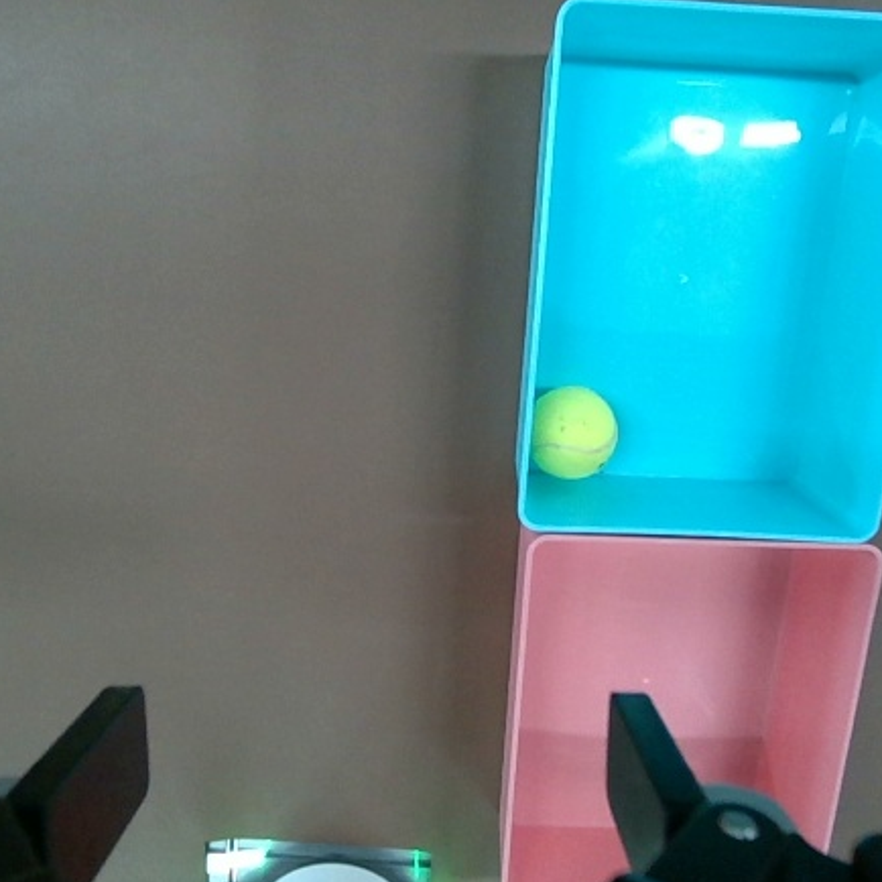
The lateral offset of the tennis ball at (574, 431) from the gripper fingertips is 109 mm to the right.
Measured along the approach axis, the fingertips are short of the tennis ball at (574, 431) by 378 mm.
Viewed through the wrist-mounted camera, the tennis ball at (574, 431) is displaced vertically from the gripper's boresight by 11 mm up.
